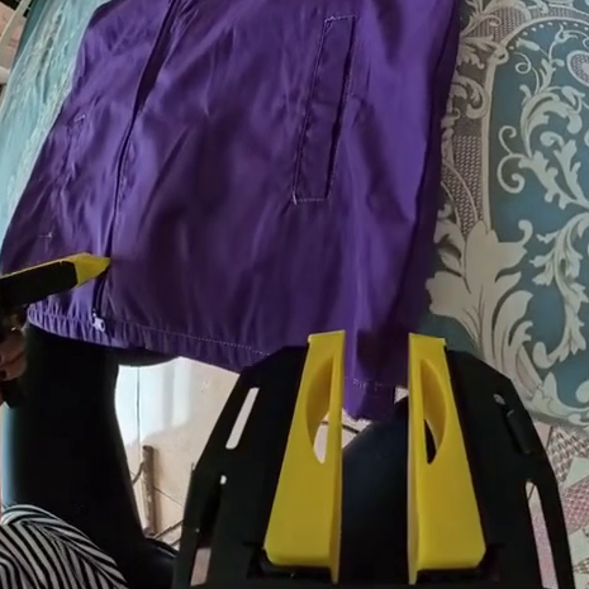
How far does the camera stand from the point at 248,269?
0.250 metres

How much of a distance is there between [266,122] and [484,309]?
20.5 centimetres

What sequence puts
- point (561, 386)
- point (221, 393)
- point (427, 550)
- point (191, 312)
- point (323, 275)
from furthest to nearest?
point (221, 393), point (191, 312), point (323, 275), point (561, 386), point (427, 550)

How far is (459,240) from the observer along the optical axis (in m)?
0.180

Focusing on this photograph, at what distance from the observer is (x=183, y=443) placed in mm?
966

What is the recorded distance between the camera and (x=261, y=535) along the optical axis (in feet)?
0.192

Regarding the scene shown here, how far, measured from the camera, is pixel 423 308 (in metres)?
0.187

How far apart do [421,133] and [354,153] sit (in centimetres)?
4.4

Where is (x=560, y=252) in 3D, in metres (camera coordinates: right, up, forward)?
(0.137, 0.027, 0.152)

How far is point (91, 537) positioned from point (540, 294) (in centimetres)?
44.2

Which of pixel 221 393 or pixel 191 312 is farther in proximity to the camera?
pixel 221 393

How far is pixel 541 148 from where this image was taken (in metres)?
0.162

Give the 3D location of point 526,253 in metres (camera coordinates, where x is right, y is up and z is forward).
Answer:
(0.120, 0.025, 0.161)

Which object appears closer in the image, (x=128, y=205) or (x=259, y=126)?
(x=259, y=126)

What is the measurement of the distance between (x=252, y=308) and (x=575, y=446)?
2.122ft

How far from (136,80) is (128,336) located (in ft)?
0.890

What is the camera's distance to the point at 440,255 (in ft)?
0.604

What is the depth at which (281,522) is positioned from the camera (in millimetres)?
60

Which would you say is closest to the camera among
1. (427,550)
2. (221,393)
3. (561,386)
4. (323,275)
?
(427,550)

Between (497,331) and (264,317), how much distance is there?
148mm

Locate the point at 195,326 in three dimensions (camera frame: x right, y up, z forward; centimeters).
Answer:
(-7.6, -2.2, 26.9)

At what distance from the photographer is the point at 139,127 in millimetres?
329
